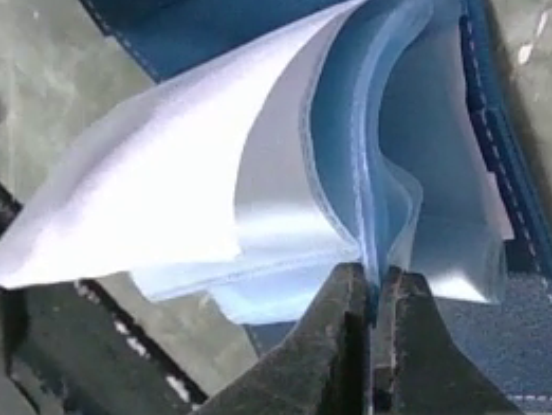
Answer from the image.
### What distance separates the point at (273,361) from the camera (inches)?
4.1 in from the camera.

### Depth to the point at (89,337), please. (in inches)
Roughly 12.9 in from the viewpoint.

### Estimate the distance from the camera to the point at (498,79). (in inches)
6.1 in, roughly.

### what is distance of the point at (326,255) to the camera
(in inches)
Somewhere near 5.7 in.

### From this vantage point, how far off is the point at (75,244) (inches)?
The depth is 6.5 in.

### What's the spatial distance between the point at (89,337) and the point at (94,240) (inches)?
That's roughly 6.9 in.

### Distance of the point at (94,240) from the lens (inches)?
Close to 6.3 in.

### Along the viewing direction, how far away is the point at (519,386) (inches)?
6.8 in, roughly.

